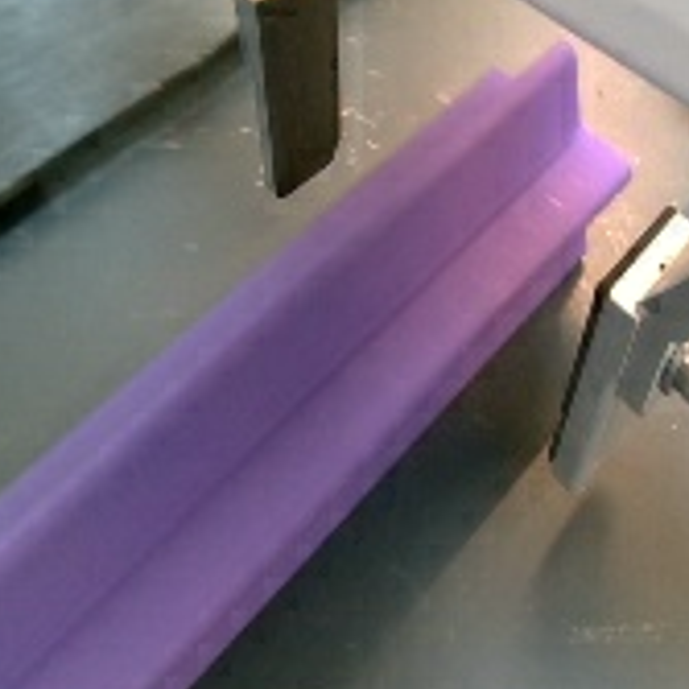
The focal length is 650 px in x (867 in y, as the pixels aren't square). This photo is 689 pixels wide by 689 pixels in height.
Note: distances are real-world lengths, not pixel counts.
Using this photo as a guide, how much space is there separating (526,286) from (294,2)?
2.79 inches

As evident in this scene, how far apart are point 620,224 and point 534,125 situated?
0.049 m

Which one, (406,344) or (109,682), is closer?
(109,682)

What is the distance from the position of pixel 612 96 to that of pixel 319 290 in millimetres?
133

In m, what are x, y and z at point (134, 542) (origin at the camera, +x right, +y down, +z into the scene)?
(-0.035, 0.025, 0.108)

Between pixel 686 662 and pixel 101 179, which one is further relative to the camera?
pixel 101 179

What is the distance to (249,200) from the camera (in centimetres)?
19.5

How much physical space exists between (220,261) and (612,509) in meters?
0.113

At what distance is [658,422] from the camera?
144 millimetres

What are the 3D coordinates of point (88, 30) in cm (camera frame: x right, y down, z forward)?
(-7.7, -7.0, 20.5)

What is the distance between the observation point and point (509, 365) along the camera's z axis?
156mm

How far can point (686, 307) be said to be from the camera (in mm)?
101

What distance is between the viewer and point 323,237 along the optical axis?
0.417ft

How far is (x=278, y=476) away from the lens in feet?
0.378

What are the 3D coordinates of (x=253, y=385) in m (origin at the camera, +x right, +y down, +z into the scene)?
(-0.016, 0.006, 0.116)

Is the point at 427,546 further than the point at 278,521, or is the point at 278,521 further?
the point at 427,546

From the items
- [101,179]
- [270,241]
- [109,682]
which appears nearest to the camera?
[109,682]

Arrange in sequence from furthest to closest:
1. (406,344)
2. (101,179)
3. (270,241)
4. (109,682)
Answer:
(101,179)
(270,241)
(406,344)
(109,682)

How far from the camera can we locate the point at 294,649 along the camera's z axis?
0.127 meters

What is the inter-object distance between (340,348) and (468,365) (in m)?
0.031

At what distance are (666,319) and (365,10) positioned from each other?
168mm

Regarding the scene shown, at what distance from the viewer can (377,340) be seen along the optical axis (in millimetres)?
128

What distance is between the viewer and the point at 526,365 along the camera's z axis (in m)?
0.156
